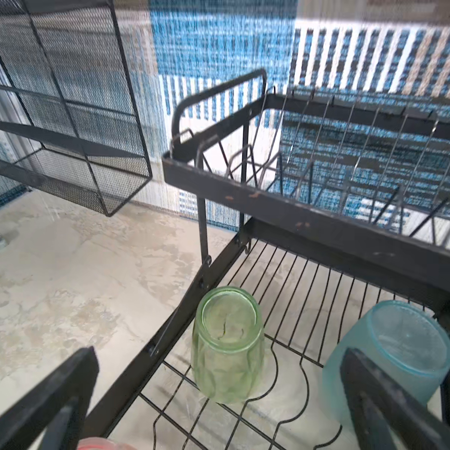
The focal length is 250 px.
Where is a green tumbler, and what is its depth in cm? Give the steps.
Pixel: (227, 343)
Edges: (226, 404), (230, 286)
Apparent size = sqrt((230 - 226)^2 + (404 - 286)^2) = 118 px
Real size: about 11.7 cm
Distance from the camera = focal length * real size / apparent size = 250 * 11.7 / 118 = 24.8 cm
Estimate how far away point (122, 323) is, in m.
0.364
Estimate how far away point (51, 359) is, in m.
0.326
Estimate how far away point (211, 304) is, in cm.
25.3
